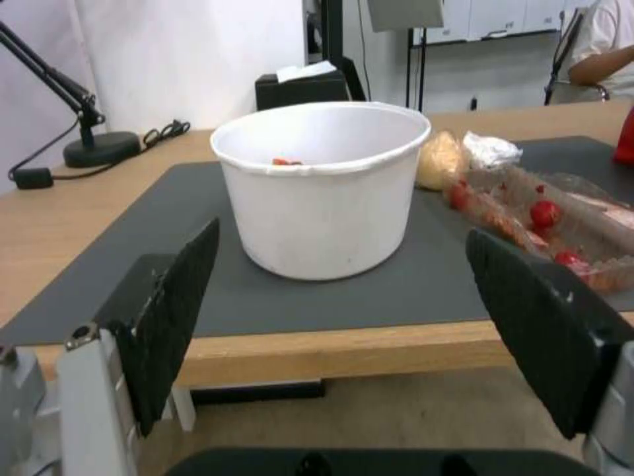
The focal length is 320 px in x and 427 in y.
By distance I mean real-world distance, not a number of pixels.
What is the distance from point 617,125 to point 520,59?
271.5cm

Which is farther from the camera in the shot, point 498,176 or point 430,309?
point 498,176

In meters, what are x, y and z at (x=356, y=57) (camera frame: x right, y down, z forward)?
(0.354, -1.176, 2.794)

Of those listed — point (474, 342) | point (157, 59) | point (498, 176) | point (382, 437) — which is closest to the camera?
point (474, 342)

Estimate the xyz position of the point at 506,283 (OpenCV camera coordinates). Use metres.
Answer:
(0.059, 0.011, 0.098)

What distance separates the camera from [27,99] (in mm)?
804

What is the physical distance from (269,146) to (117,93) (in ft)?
2.11

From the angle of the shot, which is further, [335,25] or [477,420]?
[477,420]

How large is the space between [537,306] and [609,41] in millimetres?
2251

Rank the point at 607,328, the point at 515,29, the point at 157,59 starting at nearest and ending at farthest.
the point at 607,328, the point at 157,59, the point at 515,29

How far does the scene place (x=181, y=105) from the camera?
33.20 inches

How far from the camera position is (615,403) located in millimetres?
67

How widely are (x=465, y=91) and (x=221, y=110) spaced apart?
2.78m

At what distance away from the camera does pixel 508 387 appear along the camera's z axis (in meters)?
1.18

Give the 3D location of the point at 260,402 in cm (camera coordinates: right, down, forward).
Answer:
(-20.6, 45.9, 118.0)

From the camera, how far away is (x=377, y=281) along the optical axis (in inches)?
12.03

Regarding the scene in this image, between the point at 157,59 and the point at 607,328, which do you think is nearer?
the point at 607,328

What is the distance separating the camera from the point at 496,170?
16.35 inches

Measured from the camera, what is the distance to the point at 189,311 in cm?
10.4

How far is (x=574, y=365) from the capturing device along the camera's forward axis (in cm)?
7.5

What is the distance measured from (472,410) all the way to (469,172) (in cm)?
93.2

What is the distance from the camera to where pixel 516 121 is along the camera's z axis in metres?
0.71

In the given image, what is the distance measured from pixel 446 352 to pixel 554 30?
11.073 ft
